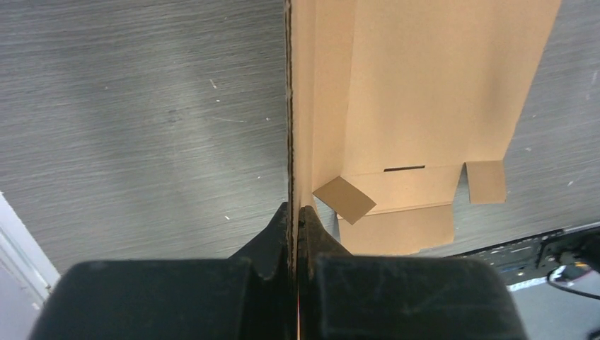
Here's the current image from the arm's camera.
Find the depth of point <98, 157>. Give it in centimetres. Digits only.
32.3
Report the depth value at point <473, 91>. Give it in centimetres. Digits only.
36.8
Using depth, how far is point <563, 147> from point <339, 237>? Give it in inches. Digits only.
14.0
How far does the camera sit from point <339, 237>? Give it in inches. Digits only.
17.2
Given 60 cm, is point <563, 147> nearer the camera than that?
yes
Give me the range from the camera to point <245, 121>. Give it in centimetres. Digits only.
33.5
